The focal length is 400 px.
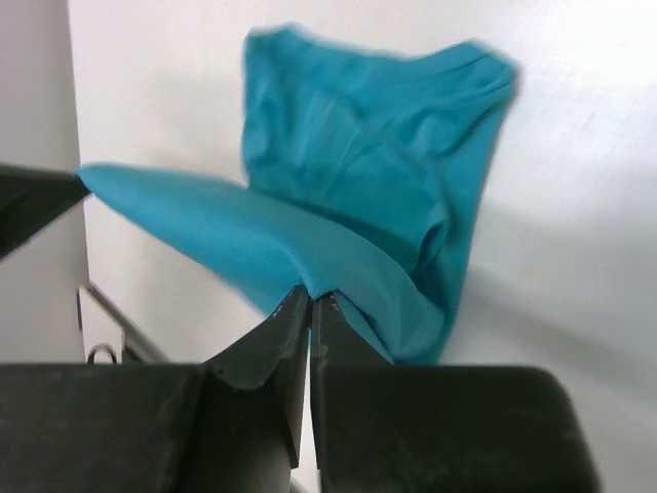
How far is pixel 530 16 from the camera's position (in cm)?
20.2

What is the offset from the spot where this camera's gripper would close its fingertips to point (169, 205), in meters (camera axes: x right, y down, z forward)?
(-0.076, -0.041, 0.058)

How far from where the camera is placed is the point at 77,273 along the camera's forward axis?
773 millimetres

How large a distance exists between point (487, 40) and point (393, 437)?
0.241 m

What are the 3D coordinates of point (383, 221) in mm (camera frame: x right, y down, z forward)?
(36, -21, 269)

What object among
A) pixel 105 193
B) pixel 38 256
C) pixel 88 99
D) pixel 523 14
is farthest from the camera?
pixel 38 256

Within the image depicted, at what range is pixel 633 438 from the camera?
0.683ft

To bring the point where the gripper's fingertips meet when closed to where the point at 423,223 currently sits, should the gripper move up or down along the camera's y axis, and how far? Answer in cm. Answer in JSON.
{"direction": "up", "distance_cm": 3.5}

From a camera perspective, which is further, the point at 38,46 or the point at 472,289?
the point at 38,46

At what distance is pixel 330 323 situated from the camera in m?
0.105

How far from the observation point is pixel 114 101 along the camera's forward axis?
53.3cm

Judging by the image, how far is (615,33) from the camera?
0.593 feet

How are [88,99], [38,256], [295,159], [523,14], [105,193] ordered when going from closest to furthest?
[523,14]
[105,193]
[295,159]
[88,99]
[38,256]

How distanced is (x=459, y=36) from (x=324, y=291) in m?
0.180

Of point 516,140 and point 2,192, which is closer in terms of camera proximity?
point 516,140

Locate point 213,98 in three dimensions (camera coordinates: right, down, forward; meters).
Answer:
(-0.113, -0.151, 0.390)

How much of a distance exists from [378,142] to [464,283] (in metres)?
0.106

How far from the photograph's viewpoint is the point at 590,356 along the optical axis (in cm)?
21.3

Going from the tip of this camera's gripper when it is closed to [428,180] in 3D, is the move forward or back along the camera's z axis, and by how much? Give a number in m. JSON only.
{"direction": "forward", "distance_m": 0.095}

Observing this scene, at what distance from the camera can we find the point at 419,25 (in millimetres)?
241

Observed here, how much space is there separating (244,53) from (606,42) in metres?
0.259

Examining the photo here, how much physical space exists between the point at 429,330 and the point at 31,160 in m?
0.700

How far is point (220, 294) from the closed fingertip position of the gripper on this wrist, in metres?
0.319

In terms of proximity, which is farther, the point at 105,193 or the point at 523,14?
the point at 105,193

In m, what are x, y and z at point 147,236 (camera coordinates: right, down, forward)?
(-0.245, -0.021, 0.540)

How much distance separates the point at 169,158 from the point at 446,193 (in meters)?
0.347

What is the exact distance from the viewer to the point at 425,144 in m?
0.242
